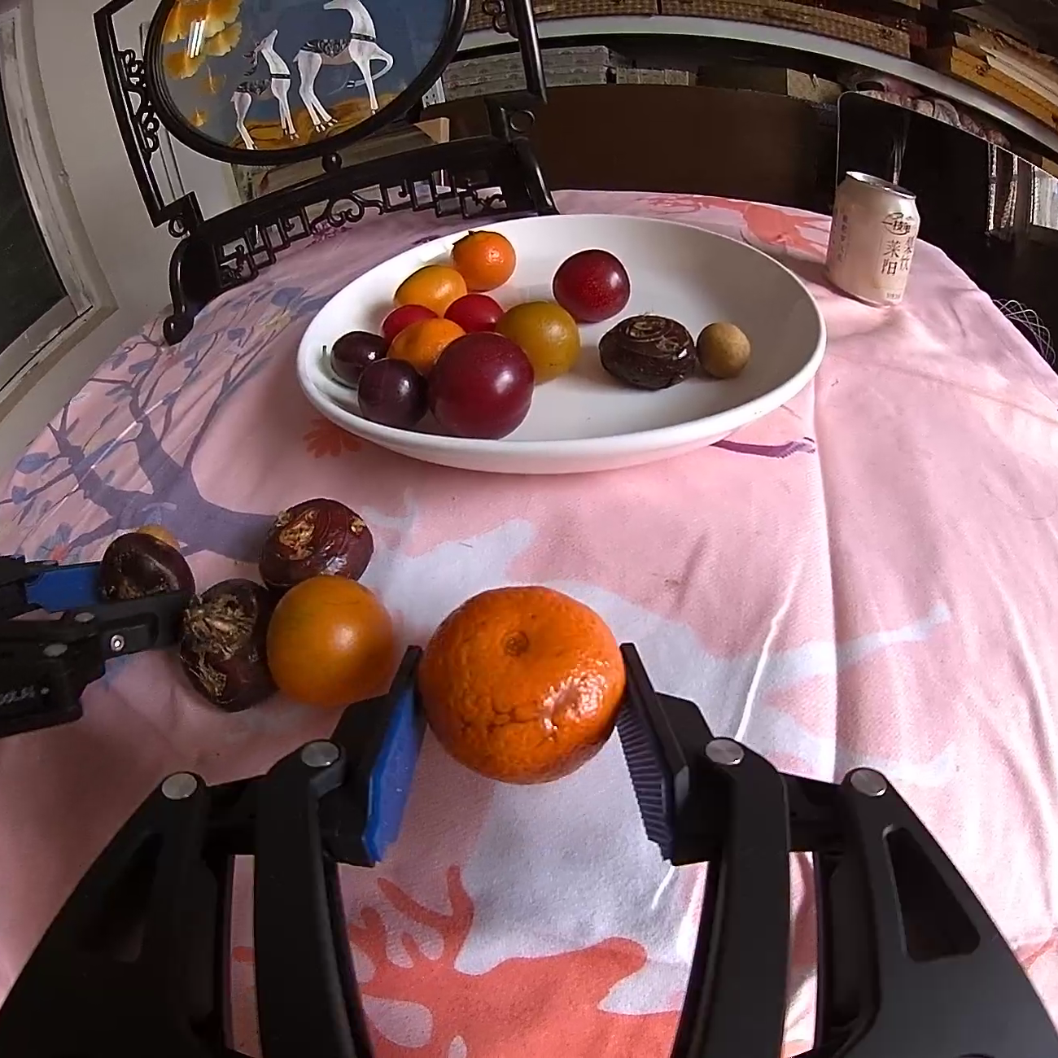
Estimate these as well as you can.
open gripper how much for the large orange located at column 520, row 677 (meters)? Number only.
0.042
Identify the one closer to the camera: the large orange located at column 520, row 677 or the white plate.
large orange
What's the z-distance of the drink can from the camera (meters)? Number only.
0.215
